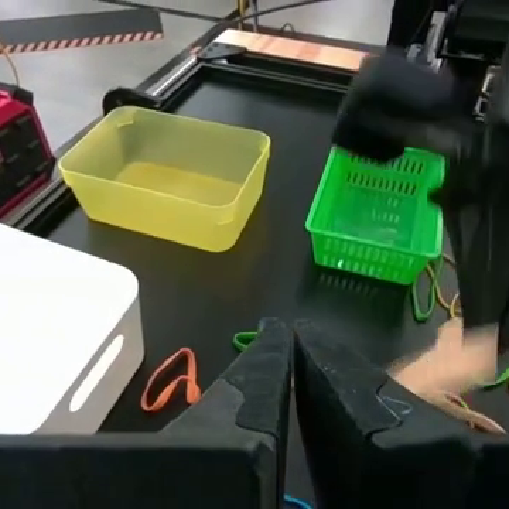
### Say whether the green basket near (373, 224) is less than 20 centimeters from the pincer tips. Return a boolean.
false

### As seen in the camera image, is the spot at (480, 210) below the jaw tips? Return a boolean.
false

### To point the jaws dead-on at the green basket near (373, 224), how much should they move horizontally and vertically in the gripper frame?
right by 11.6 centimeters, down by 7.2 centimeters

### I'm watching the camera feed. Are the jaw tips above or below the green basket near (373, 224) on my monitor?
below

